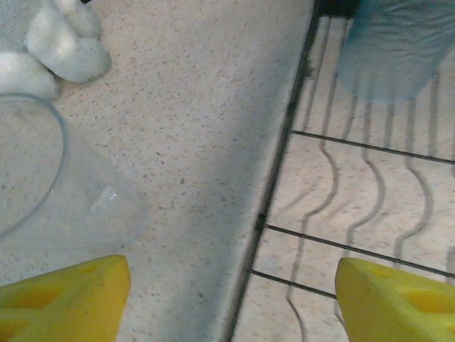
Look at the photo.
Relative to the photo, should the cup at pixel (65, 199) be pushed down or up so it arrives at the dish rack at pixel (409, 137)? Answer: up
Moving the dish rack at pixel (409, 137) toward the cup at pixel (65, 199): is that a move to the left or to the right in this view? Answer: left
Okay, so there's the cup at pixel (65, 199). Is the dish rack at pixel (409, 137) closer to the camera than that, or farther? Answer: farther
